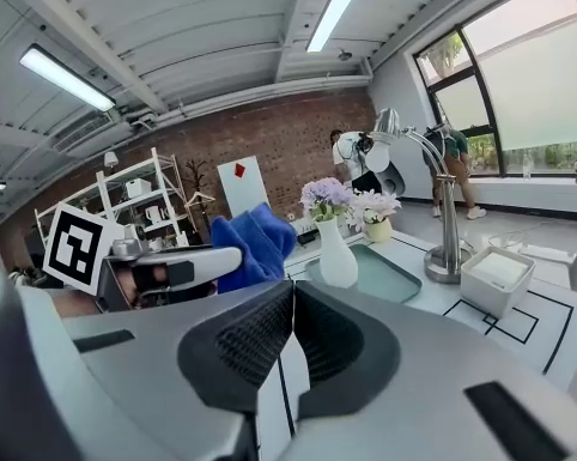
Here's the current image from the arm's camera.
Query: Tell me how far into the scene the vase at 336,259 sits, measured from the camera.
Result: approx. 47.1 centimetres
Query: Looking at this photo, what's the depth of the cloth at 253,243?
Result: approx. 20.9 centimetres
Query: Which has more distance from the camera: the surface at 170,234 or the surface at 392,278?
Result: the surface at 170,234
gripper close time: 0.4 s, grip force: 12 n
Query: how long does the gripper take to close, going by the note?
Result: it takes 0.4 s to close.
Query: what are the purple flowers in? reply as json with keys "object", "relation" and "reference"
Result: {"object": "purple flowers", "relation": "in", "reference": "white vase"}
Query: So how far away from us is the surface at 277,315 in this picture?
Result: approx. 9.9 centimetres
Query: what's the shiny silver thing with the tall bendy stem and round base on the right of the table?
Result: it's a desk lamp.
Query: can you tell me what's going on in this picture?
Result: a gripper's-eye view of a white table in a brick-walled room, with another gripper on the left by a blue cloth, some flowers and a lamp on the table, and two people in the background.
